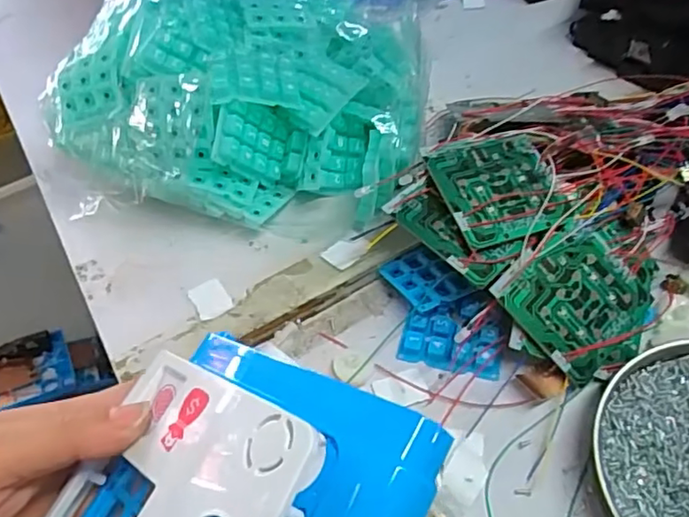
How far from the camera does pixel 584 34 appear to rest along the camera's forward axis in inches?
20.05

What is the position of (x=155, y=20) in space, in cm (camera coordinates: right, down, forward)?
(-12.4, -15.6, 39.4)

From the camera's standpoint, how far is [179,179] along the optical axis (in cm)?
38.3

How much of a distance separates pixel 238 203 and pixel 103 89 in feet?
0.38

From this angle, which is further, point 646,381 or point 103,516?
point 646,381

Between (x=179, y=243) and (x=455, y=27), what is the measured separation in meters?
0.33

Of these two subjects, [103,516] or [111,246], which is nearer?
[103,516]

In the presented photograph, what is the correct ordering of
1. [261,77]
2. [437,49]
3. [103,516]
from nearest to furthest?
[103,516]
[261,77]
[437,49]

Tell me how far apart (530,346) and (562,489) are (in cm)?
7.3

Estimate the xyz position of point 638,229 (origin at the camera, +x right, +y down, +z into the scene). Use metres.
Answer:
(0.174, -0.017, 0.357)

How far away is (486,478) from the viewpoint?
0.31m

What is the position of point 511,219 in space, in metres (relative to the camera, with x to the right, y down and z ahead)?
(0.095, -0.022, 0.342)

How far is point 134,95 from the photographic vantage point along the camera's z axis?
388mm

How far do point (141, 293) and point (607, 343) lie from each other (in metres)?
0.28

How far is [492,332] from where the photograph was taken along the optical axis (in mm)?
348

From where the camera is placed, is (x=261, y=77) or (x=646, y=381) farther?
(x=261, y=77)

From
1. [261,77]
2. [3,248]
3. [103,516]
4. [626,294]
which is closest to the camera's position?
[103,516]

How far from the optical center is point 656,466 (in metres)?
0.30

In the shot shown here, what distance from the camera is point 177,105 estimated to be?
0.38m

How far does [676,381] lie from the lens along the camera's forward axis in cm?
32.0

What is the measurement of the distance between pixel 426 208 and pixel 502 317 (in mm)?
76

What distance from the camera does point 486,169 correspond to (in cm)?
35.9

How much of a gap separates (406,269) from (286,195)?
0.10 m
